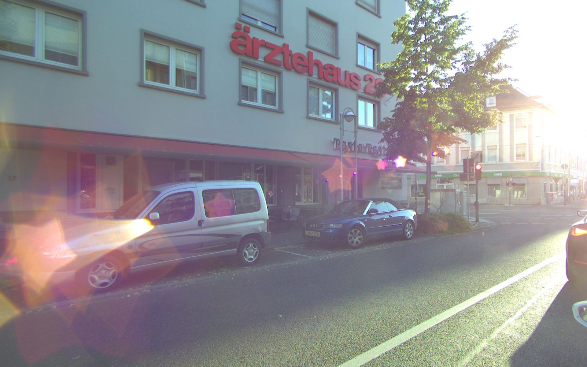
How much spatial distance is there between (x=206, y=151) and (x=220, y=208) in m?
2.59

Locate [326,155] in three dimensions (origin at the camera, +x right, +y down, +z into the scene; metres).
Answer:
(1.42, -1.32, 13.71)

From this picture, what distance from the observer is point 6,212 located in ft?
24.1

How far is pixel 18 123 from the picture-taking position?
7.42 metres

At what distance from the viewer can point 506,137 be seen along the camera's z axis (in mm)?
36890

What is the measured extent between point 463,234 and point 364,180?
19.5 ft

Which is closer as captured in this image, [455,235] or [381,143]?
[455,235]

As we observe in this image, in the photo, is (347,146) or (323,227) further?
(347,146)

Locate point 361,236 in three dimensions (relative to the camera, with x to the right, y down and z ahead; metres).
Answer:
(1.84, 1.37, 8.44)

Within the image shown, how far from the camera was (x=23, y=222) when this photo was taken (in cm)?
749

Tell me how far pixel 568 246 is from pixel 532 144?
3975 cm

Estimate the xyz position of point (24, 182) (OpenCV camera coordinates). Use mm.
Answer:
(-6818, -89, 7558)

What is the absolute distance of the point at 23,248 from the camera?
7462mm

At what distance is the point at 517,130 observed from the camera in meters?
36.4

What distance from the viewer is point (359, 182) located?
15662 mm

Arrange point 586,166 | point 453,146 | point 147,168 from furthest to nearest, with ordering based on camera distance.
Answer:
point 586,166 > point 453,146 > point 147,168

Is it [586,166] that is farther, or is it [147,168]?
[586,166]

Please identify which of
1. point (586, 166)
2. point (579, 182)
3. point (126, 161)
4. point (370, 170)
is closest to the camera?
point (126, 161)

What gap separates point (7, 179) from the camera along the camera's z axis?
24.1ft

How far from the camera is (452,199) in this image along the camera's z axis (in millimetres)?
13876

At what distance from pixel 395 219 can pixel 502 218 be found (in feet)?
35.2

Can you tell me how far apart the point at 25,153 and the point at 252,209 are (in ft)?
20.0

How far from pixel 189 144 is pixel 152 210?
473 cm
